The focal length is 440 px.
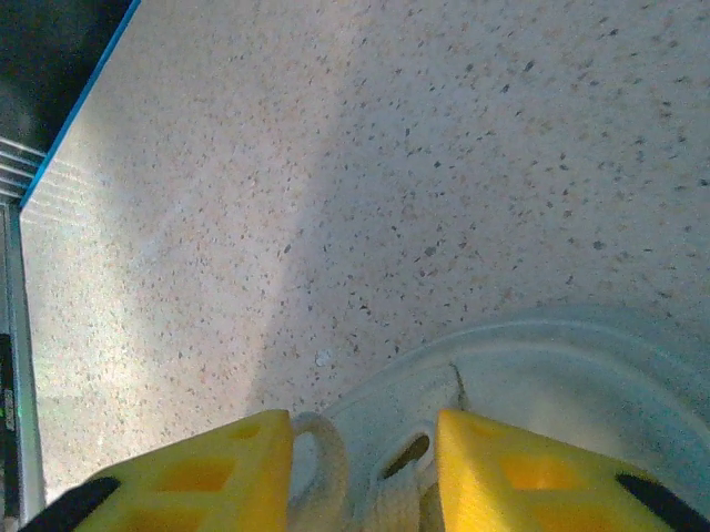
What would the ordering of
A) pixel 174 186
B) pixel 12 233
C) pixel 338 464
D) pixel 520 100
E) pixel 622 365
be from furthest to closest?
1. pixel 12 233
2. pixel 174 186
3. pixel 520 100
4. pixel 338 464
5. pixel 622 365

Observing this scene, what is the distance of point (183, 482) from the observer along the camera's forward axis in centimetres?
7.2

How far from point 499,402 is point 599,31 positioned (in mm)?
144

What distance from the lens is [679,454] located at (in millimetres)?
83

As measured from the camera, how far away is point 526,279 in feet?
0.51

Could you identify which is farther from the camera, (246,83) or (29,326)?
(29,326)

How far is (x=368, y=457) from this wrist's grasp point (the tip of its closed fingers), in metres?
0.04

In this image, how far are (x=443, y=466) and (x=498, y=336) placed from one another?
0.04 m

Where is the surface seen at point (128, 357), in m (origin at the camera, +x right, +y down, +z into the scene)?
(-0.164, 0.062, 0.310)

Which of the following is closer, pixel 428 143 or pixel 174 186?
pixel 428 143

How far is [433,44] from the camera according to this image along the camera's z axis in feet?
0.68

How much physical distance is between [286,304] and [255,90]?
0.500 feet

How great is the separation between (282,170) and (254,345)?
0.331 feet

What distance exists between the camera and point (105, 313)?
34.6cm

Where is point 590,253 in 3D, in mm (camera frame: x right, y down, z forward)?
(79, -6, 146)

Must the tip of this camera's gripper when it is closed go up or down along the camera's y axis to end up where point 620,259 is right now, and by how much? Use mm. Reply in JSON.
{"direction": "up", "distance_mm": 38}

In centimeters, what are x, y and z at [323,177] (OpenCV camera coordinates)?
(-1.8, -4.9, 23.0)

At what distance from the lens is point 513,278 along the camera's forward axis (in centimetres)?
16.0

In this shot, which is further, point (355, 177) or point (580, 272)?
point (355, 177)

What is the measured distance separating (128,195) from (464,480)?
37.8 centimetres

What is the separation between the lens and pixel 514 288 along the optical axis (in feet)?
0.52

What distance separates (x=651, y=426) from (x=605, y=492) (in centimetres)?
3.7

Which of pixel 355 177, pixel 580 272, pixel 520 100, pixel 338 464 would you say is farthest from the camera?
pixel 355 177

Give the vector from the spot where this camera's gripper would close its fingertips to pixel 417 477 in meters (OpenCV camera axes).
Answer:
(0.014, 0.018, 0.018)

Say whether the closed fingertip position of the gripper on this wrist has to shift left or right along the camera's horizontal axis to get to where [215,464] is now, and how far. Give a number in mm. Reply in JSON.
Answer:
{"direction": "left", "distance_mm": 25}

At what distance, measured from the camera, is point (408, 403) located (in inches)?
4.83

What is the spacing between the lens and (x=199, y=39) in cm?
35.2
